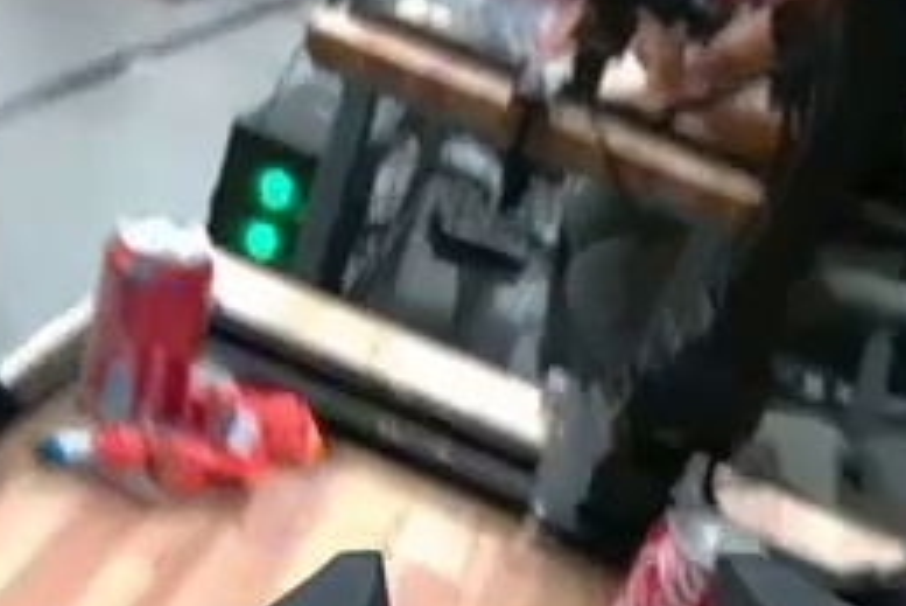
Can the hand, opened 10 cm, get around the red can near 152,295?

yes

